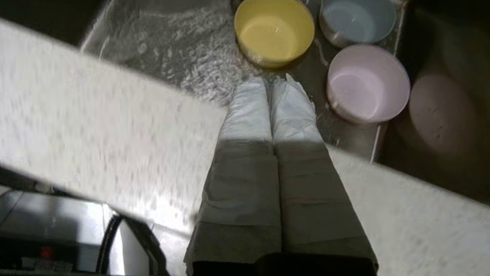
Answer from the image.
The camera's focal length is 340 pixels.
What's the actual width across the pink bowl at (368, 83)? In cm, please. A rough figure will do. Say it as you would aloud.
Ten centimetres.
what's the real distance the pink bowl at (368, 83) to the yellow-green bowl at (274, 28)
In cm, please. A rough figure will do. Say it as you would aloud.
Fifteen centimetres.
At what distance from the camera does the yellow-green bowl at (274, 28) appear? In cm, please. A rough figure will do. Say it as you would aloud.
Forty-nine centimetres.
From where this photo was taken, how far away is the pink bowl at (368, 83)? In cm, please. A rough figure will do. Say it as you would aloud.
Forty-six centimetres.
